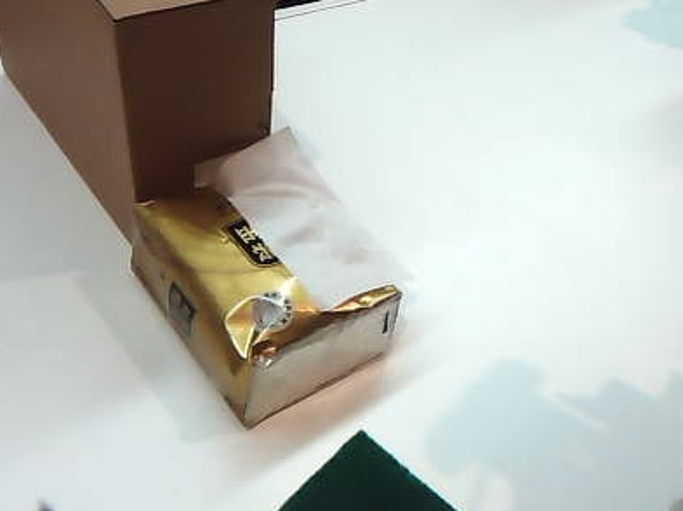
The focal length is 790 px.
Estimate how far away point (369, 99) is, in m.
0.689
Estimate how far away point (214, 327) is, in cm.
42.0
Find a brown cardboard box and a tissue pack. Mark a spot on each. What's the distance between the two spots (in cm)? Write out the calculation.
Brown cardboard box: at (136, 26), depth ≈ 39.3 cm
Tissue pack: at (244, 313), depth ≈ 41.5 cm
Difference in the image plane ≈ 15.3 cm
Depth difference = 41.5 - 39.3 = 2.2 cm
Straight-line distance = sqrt(difference in the image plane^2 + depth difference^2) = sqrt(15.3^2 + 2.2^2) = 15.5 cm
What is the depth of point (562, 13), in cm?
90.0
